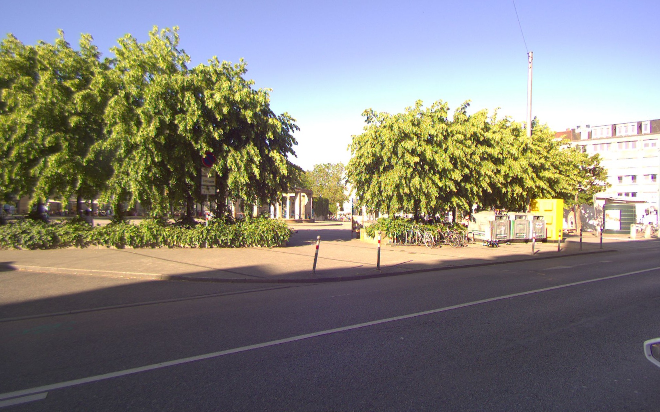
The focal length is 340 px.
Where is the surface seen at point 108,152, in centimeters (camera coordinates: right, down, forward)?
(-842, -204, 1272)

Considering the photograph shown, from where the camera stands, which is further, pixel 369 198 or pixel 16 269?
pixel 369 198

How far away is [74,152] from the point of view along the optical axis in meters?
11.9

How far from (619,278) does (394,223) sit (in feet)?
29.2

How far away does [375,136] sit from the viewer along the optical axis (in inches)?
641

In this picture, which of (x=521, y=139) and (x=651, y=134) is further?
(x=651, y=134)

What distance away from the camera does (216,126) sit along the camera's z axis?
42.2ft

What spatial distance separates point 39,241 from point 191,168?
585 centimetres

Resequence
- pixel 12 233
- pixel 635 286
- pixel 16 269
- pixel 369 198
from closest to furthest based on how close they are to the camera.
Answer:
pixel 635 286
pixel 16 269
pixel 12 233
pixel 369 198

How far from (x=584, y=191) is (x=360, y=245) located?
2681cm

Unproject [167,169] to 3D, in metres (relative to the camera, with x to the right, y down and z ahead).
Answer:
(-6.32, -1.44, 13.01)

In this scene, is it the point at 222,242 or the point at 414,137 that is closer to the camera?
the point at 222,242

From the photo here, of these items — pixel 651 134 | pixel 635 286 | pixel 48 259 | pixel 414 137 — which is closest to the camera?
pixel 635 286

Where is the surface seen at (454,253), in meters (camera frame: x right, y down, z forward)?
(4.65, 1.65, 12.87)

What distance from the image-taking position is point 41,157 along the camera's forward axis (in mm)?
11604

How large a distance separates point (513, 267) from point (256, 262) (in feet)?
25.1

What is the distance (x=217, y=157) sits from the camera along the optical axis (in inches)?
517

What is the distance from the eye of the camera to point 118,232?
12.5 metres

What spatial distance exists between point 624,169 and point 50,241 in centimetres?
8484

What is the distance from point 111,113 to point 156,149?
1.78 m

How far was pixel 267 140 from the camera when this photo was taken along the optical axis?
48.2 feet

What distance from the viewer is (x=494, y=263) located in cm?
1101

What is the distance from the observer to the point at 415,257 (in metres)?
11.6
